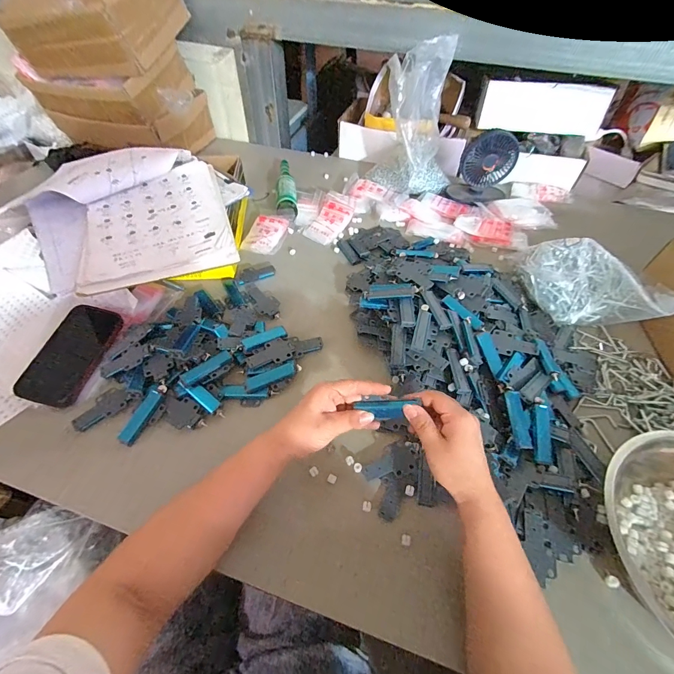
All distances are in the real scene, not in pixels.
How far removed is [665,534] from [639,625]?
113 millimetres

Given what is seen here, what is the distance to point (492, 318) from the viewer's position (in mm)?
576

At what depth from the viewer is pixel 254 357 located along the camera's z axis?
0.52 meters

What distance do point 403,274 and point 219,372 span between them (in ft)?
1.17

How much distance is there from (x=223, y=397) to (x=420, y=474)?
0.971ft

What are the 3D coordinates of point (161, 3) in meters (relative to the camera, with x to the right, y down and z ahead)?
(-0.388, -0.739, 0.748)

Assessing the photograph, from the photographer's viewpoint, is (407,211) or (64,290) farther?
(407,211)

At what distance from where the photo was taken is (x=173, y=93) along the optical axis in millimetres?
869

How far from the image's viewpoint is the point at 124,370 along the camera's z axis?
0.51m

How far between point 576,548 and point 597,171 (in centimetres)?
106.6

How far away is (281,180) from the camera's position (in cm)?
82.3

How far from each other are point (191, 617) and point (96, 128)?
1.12 metres

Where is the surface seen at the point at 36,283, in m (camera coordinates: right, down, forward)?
(-0.538, -0.096, 0.603)

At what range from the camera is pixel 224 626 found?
479 millimetres

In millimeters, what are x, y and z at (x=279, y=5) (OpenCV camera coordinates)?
(-134, -771, 783)

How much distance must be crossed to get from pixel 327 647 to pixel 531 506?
1.032ft

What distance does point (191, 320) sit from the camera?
1.857 ft

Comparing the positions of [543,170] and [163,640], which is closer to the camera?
[163,640]

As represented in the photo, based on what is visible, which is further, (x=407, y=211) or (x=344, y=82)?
(x=344, y=82)

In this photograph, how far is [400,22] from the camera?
2.477 feet

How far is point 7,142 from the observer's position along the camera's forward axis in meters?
1.00

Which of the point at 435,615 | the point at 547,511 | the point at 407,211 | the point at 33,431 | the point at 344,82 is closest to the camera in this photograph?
the point at 435,615

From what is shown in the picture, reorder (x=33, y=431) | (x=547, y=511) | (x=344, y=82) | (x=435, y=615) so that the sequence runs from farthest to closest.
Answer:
(x=344, y=82), (x=33, y=431), (x=547, y=511), (x=435, y=615)
